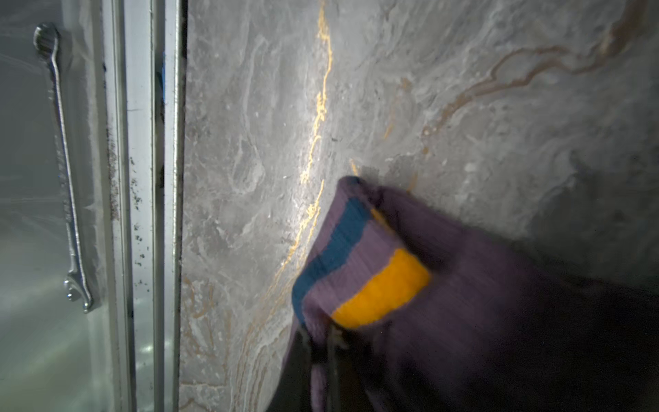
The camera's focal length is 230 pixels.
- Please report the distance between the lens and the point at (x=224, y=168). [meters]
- Looks like 0.121 m.
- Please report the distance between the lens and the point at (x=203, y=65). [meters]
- Looks like 0.115 m.
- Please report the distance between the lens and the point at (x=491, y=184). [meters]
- Looks like 0.083 m.
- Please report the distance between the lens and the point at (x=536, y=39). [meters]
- Looks like 0.073 m.
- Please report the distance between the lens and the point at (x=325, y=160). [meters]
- Looks like 0.102 m.
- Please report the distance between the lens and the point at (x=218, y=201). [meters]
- Looks like 0.126 m.
